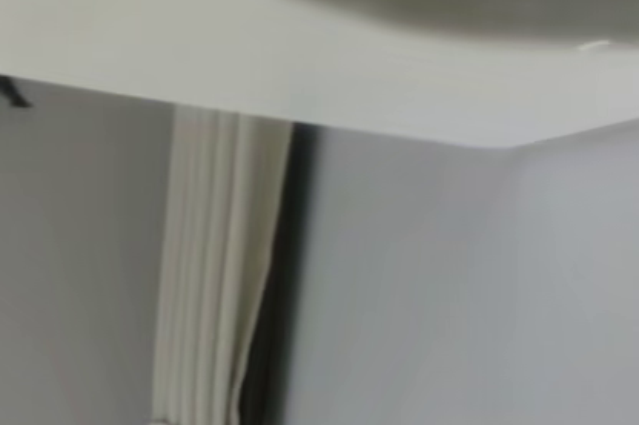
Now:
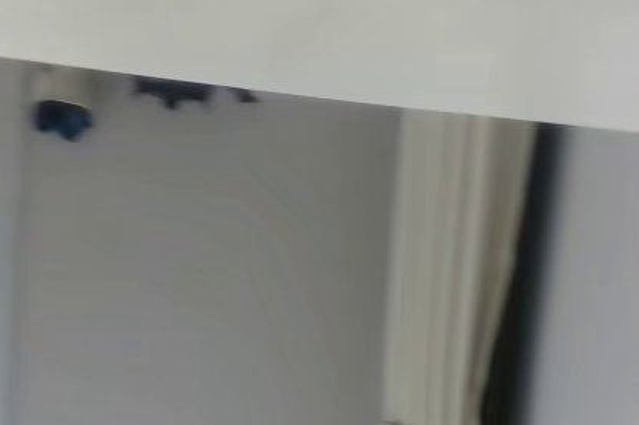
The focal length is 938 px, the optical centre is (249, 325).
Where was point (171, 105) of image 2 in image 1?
out of view
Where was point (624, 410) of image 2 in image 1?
[355, 391]
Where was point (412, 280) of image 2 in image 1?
[178, 283]
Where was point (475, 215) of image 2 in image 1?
[234, 222]
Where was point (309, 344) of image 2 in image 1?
[81, 348]
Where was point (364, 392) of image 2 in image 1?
[135, 394]
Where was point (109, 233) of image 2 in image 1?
out of view
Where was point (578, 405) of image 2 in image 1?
[321, 392]
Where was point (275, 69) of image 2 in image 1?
[24, 55]
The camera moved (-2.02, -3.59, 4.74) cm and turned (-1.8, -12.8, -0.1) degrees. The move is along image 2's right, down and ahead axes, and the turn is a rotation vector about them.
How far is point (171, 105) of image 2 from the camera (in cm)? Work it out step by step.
In image 1: out of view, so can't triangulate
Depth ≈ 130.8 cm
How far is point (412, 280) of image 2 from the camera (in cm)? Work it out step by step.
In image 1: (178, 283)
Lens distortion: small
Corrected for the turn = (178, 283) rotated by (1.8, 12.8, 0.1) degrees = (389, 253)
Shift in y = 253 − 280 = -27 px
Pixels from centre = 253 − 325 = -72 px
Depth = (focal length × move down − pixels from centre × move ahead) ÷ shift = (938 × (-3.59) − (-72) × 4.74) ÷ (-27) = (-3367.42 − (-341.28)) ÷ (-27) = -3026.14 ÷ (-27) = 112.1 cm
